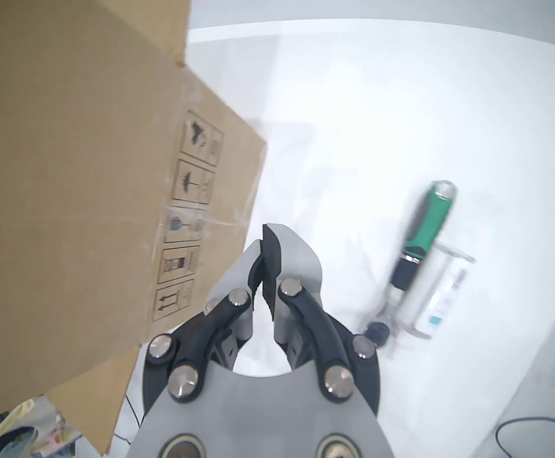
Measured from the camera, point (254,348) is 32.3 cm away.
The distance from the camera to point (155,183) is 15.4 cm.
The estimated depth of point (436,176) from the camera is 22.6 cm.
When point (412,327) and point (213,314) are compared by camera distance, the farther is point (412,327).
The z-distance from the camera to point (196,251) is 22.1 cm.
